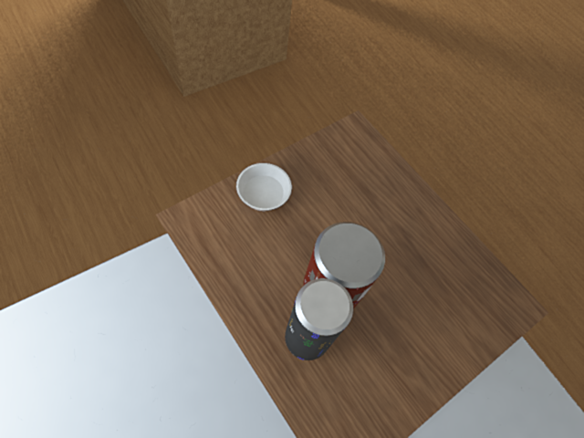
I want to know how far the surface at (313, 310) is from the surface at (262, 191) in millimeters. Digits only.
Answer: 243
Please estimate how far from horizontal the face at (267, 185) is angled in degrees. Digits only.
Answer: 0
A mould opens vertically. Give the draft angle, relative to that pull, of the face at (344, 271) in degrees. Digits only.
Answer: 90
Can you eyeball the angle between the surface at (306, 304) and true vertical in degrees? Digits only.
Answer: 90
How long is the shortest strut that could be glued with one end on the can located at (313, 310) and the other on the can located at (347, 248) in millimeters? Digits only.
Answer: 8
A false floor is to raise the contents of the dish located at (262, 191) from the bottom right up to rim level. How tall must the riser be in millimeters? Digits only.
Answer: 16
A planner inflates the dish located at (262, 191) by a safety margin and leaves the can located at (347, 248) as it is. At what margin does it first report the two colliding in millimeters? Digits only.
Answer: 85
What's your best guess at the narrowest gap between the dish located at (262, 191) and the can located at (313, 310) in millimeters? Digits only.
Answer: 139
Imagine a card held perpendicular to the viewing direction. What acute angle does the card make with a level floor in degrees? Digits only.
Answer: 28
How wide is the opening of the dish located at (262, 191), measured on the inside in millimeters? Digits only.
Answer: 68
